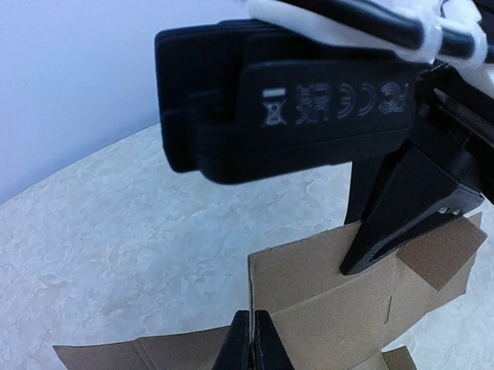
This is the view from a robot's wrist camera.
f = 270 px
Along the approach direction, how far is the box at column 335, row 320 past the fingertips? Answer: 3 cm
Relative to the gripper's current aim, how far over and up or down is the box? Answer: right 5 cm, down 5 cm
